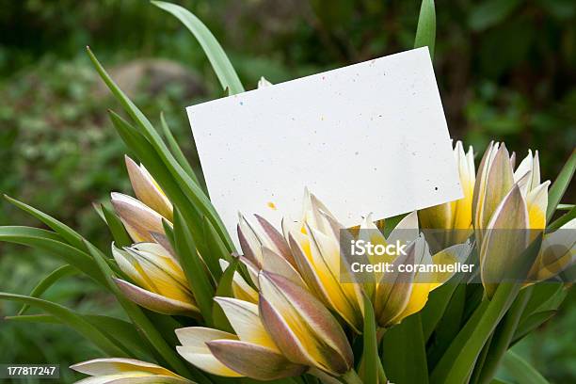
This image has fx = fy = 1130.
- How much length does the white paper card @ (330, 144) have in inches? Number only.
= 3.4
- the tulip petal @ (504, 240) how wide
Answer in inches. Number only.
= 0.5
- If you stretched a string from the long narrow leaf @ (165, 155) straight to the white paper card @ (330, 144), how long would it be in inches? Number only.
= 2.3
